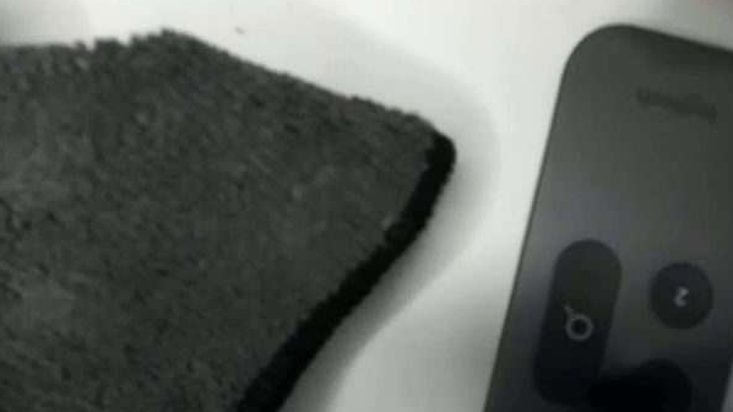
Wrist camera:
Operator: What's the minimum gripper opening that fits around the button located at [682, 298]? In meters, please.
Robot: 0.014 m.
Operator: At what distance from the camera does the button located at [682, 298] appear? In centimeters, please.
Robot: 18.2 cm.
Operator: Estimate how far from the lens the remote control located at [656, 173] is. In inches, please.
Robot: 7.1 in.
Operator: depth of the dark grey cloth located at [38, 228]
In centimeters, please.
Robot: 13.6 cm.
